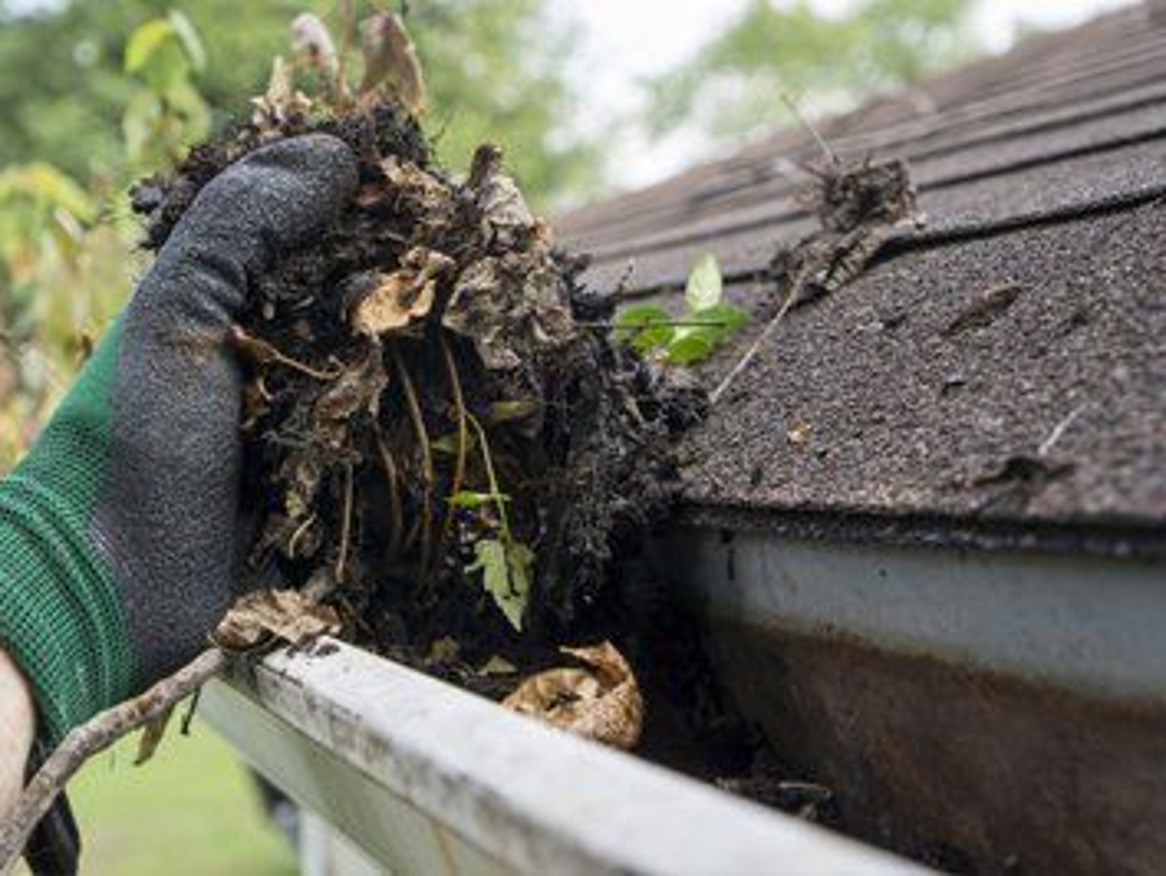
[INFO] longest extent of the clump of debris at (436, 403) (mm): 240
[INFO] depth at the twig at (426, 459) (mm): 666
[INFO] the work glove at (136, 459) z-depth (mm): 671
